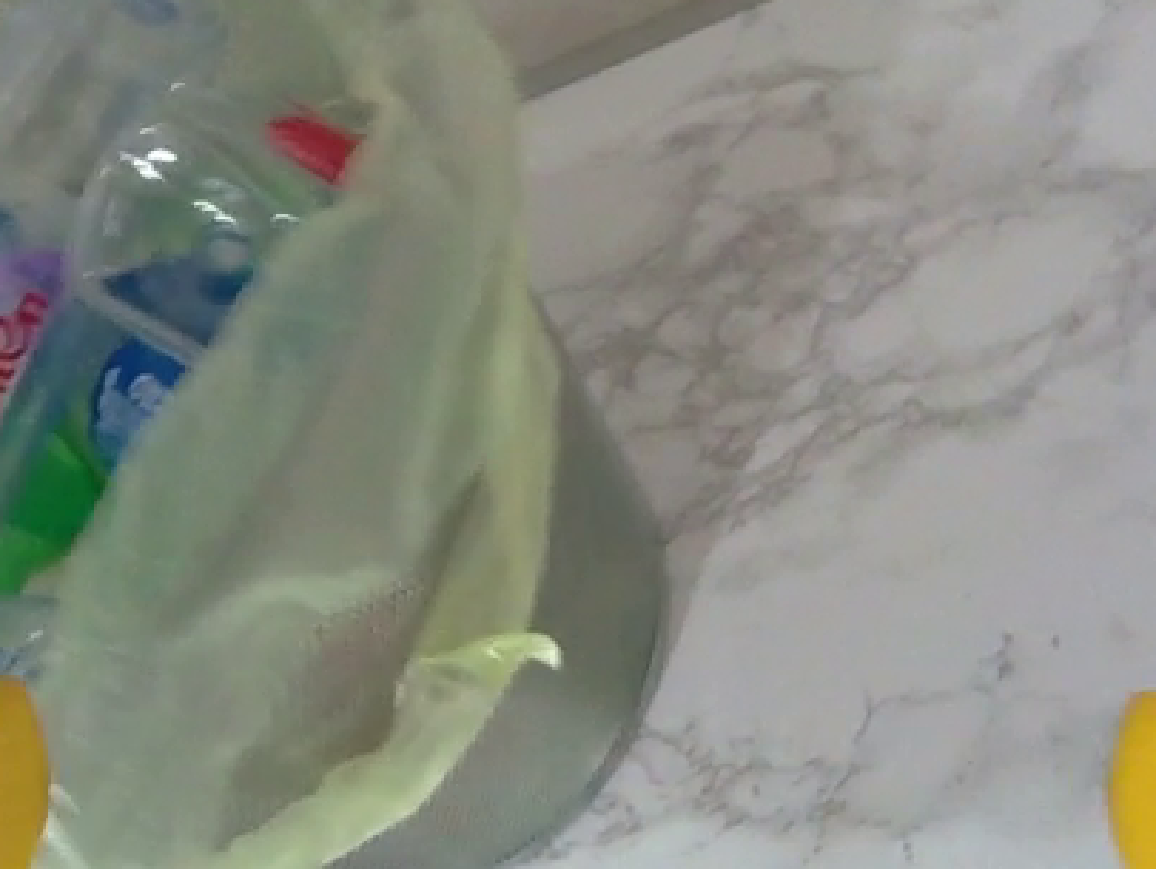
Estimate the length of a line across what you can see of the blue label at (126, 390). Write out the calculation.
Real size: about 2.8 cm
Edges: (91, 440), (156, 350)
Size in pixels = sqrt((156 - 91)^2 + (440 - 350)^2) = 111 px
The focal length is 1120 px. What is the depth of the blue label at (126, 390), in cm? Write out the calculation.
Distance = focal length * real size / size in pixels = 1120 * 2.8 / 111 = 28.3 cm
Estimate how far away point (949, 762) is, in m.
0.38
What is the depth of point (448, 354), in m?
0.20
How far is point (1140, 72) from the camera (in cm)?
49.5
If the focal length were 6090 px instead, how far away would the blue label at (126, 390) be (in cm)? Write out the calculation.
Distance = focal length * real size / size in pixels = 6090 * 2.8 / 111 = 153.6 cm
